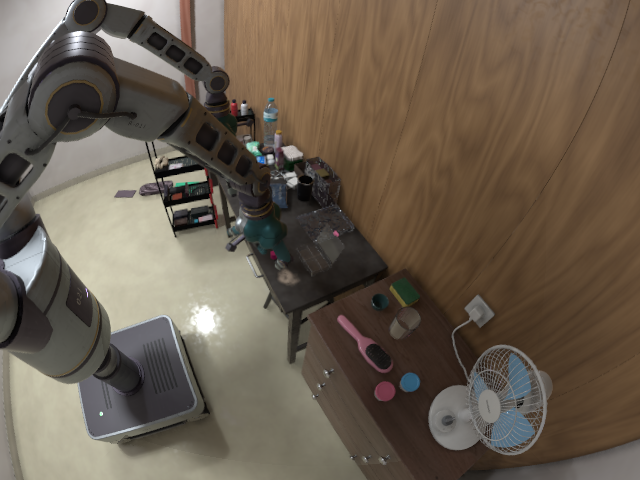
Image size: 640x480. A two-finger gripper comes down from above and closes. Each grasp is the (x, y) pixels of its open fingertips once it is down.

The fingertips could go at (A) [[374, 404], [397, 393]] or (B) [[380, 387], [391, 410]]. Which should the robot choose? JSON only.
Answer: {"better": "A", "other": "finger_hits_object"}

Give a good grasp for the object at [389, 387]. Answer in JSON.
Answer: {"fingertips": [[375, 382], [389, 403]]}

